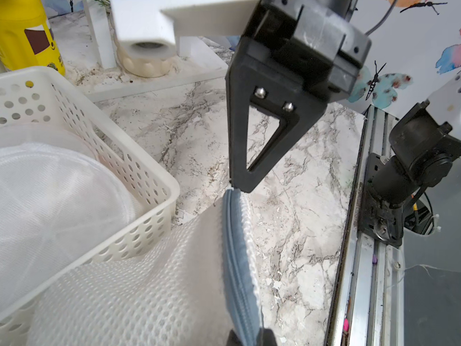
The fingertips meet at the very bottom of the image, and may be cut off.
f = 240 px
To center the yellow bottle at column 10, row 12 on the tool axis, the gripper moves 11.4 inches left and 6.1 inches up.
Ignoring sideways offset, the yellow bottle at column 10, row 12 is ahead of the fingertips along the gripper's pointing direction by 11.7 inches.
